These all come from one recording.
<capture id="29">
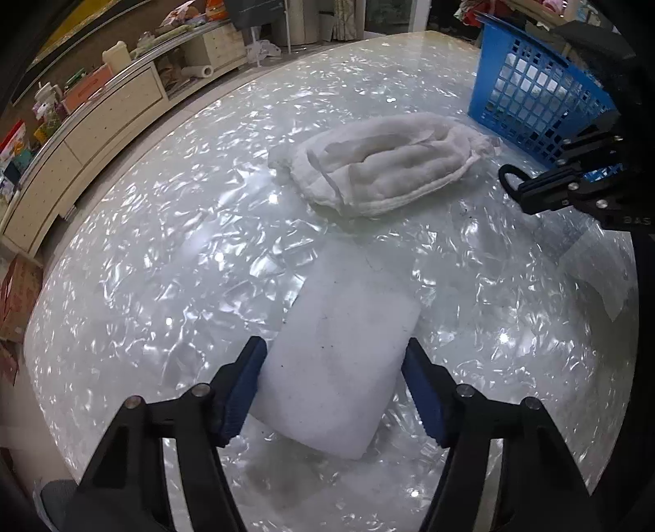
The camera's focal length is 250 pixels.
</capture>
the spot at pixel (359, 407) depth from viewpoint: 96 mm
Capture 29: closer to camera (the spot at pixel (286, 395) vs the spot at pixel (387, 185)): The spot at pixel (286, 395)
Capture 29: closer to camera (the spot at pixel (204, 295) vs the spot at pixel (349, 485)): The spot at pixel (349, 485)
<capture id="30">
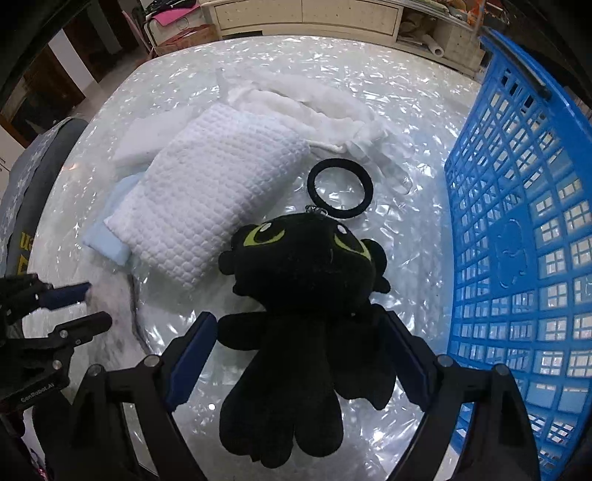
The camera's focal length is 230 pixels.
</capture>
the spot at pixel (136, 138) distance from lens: 158 mm
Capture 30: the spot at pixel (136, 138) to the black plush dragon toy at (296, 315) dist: 216 mm
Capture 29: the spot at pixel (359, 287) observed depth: 118 mm
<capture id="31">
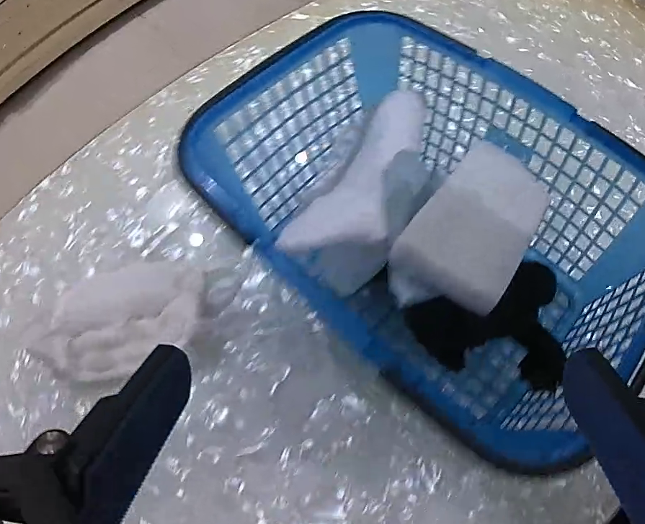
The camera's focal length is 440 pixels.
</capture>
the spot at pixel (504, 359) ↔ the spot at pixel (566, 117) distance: 169 mm
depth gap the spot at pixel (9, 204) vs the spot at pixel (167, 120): 586 mm
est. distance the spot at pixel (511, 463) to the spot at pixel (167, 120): 441 mm
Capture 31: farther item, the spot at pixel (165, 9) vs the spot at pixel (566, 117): The spot at pixel (165, 9)
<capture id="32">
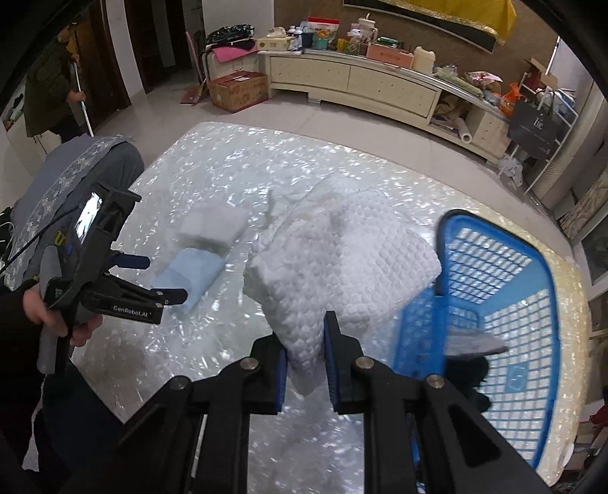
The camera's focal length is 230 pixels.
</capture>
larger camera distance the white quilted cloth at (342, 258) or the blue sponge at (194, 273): The blue sponge
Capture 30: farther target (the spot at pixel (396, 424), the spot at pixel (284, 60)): The spot at pixel (284, 60)
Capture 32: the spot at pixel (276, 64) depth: 1150 mm
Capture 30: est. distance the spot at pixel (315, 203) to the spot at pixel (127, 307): 161 mm
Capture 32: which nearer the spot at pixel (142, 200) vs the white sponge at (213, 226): The white sponge at (213, 226)
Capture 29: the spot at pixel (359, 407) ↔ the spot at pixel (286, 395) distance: 32 mm
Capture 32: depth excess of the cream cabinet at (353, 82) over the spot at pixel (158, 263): 843 mm
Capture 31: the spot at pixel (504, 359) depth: 287 mm
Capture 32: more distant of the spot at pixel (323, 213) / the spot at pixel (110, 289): The spot at pixel (110, 289)
